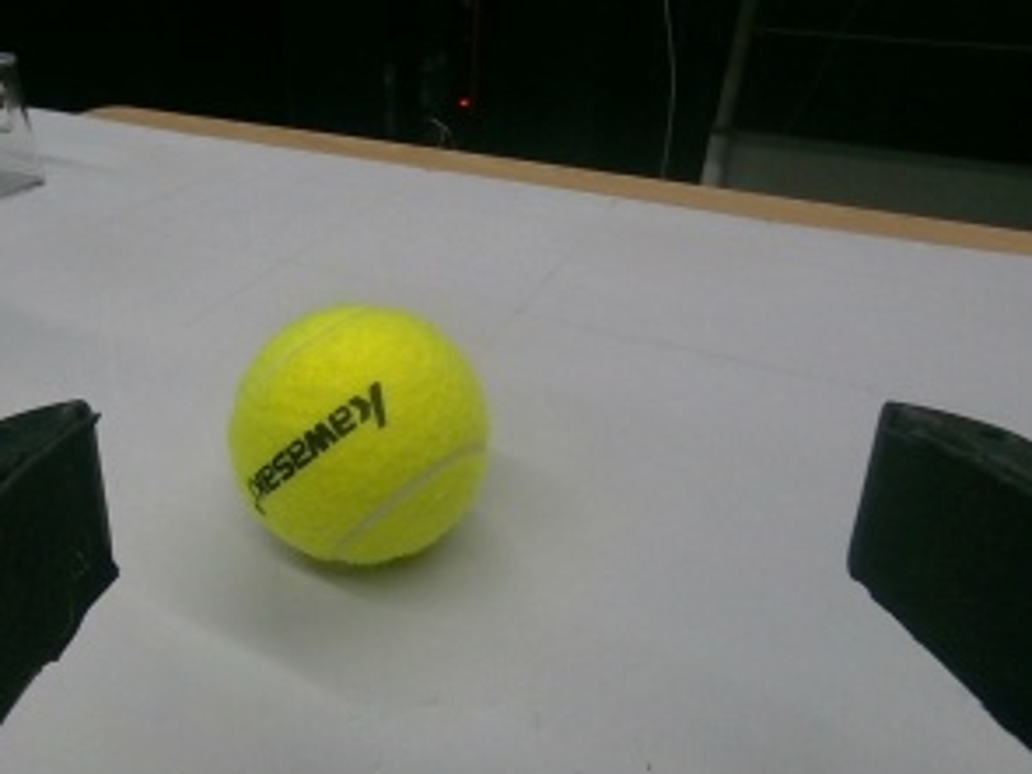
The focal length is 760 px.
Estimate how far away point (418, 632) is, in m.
0.186
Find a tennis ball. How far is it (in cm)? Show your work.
Pixel: (358, 436)
Endpoints: (358, 306), (358, 562)
Apparent size = 562 - 306 = 256 px
Real size: about 6.1 cm
Distance from the camera = focal length * real size / apparent size = 760 * 6.1 / 256 = 18.1 cm
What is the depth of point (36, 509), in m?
0.072
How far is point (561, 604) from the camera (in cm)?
19.3
